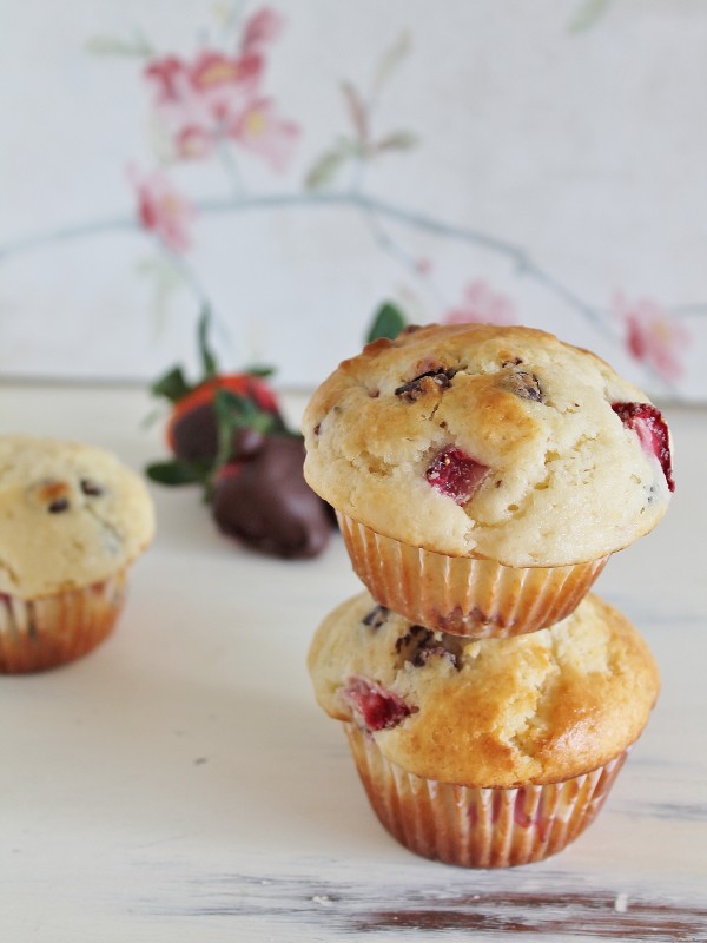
The camera depth at the muffin located at (483, 473) is 0.321 meters.
Width-wise, the muffin located at (483, 473) comes in at 0.072 meters.
The bottom muffin located at (486, 725) is roughly 0.066 meters across.
Relative to the camera, the paper muffin liner located at (478, 811) sits at a depth of 0.341 meters.
